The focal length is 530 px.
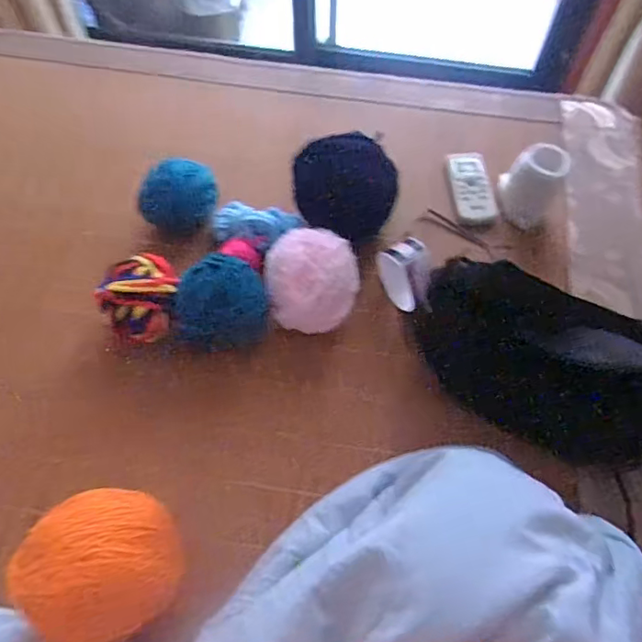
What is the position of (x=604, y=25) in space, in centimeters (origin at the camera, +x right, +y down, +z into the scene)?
(64.8, -67.3, 118.9)

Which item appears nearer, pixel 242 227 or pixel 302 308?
pixel 302 308

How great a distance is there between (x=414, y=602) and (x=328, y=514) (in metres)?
0.167

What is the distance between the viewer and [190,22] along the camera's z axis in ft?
6.001

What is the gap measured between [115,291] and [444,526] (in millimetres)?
435

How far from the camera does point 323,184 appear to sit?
687mm

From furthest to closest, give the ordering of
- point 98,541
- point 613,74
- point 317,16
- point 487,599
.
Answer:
point 317,16, point 613,74, point 98,541, point 487,599

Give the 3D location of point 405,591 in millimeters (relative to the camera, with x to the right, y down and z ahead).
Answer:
(66, 211, 408)

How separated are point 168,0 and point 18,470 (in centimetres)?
154.8

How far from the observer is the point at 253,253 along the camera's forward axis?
687 millimetres

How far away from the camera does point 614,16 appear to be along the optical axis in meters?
1.158

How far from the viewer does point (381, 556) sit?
16.68 inches

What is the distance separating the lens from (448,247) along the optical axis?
729mm

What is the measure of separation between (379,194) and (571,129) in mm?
390

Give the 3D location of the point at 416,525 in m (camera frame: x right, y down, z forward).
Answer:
(0.080, 0.171, 0.436)

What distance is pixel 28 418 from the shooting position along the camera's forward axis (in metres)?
1.007

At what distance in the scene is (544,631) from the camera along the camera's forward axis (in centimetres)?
36.8

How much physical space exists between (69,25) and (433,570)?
5.127ft

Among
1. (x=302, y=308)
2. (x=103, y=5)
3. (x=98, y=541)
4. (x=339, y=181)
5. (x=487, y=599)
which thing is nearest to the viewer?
(x=487, y=599)

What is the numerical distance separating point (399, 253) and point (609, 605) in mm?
411

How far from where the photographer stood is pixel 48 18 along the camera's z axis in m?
1.382

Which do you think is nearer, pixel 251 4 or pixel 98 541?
pixel 98 541

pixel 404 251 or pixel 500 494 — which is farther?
pixel 404 251
